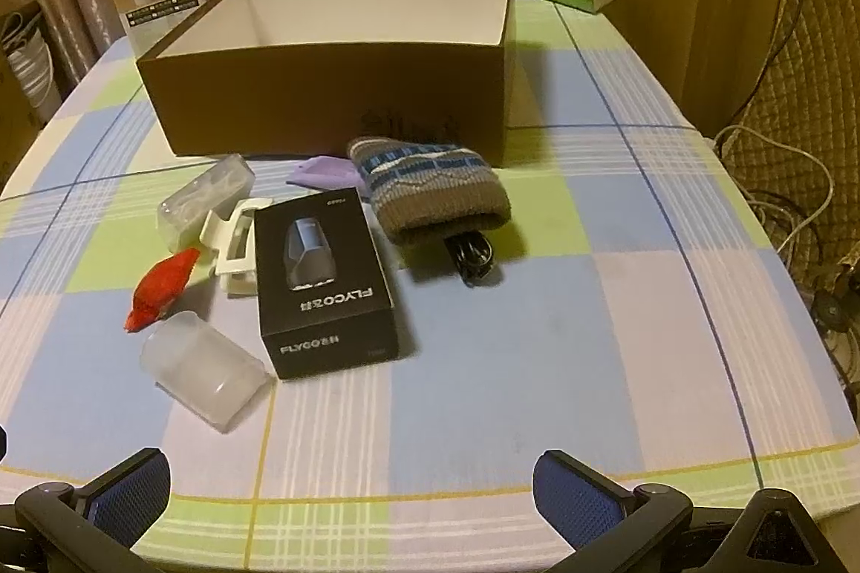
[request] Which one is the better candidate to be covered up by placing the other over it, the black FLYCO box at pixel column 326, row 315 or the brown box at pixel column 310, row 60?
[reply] the black FLYCO box
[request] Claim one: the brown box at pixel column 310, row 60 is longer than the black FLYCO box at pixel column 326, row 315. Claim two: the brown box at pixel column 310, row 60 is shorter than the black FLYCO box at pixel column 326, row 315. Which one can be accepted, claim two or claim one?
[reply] claim one
